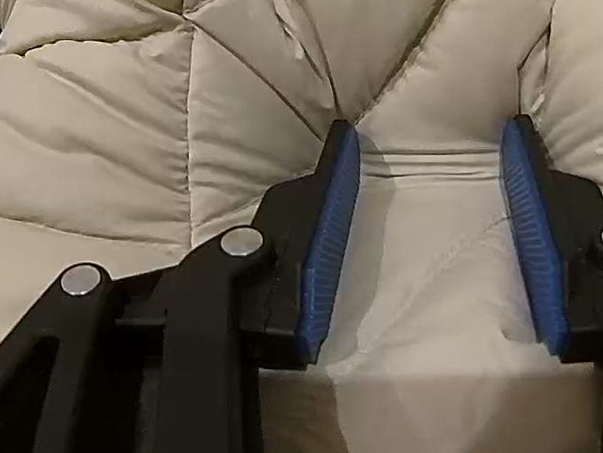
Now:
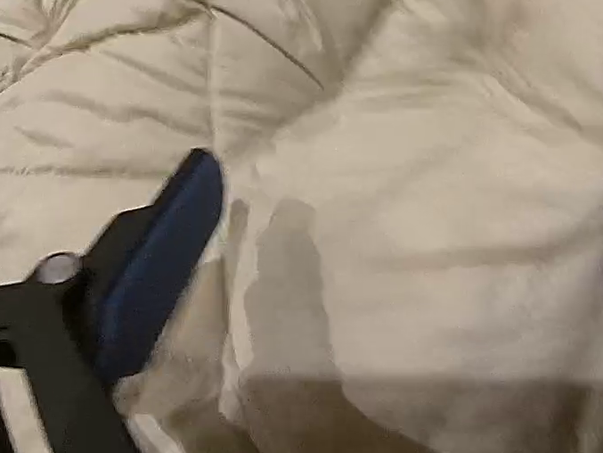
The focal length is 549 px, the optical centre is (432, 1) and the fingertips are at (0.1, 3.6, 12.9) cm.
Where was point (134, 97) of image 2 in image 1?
[76, 124]
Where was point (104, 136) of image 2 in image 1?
[33, 168]
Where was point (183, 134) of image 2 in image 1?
[142, 180]
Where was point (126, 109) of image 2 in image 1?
[63, 136]
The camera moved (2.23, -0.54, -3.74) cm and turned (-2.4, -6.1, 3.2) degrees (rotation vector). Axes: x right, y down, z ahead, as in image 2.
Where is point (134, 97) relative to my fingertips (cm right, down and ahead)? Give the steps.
Same point in image 1: (76, 124)
Lens distortion: too large to triangulate
Estimated depth ≈ 14.1 cm
Right of the camera ≈ -8.7 cm
Down from the camera ≈ 2.8 cm
Offset = (right, down, depth) - fingertips = (-8.7, 2.8, 14.1) - (0.1, 3.6, 12.9) = (-8.8, -0.8, 1.2) cm
Between the fingers? no
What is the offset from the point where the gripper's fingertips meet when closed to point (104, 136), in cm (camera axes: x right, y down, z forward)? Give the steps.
Same point in image 1: (33, 168)
Lens distortion: too large to triangulate
Estimated depth ≈ 13.5 cm
Right of the camera ≈ -9.5 cm
Down from the camera ≈ 3.9 cm
Offset = (right, down, depth) - fingertips = (-9.5, 3.9, 13.5) - (0.1, 3.6, 12.9) = (-9.6, 0.3, 0.6) cm
Between the fingers? no
